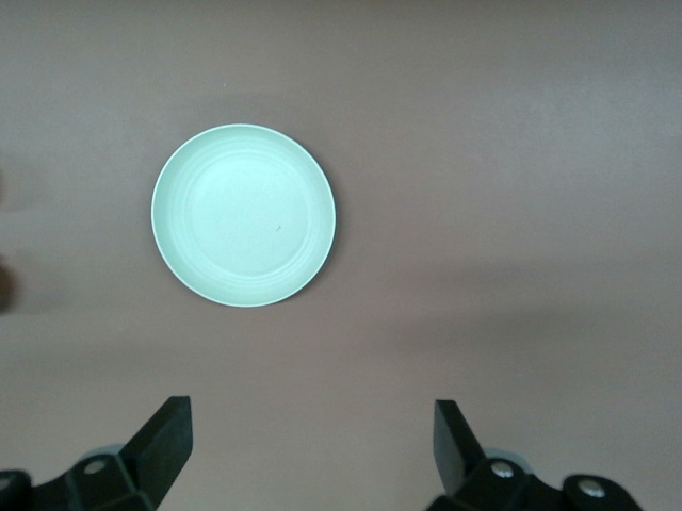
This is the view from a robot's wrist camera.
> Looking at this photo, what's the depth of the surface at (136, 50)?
49.9 centimeters.
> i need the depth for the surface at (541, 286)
56.1 centimeters.
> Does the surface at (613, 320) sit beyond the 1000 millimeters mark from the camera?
No.
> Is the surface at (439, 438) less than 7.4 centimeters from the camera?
No.
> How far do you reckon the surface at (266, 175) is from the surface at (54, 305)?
33.6 centimeters.
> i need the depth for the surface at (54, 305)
54.7 centimeters.
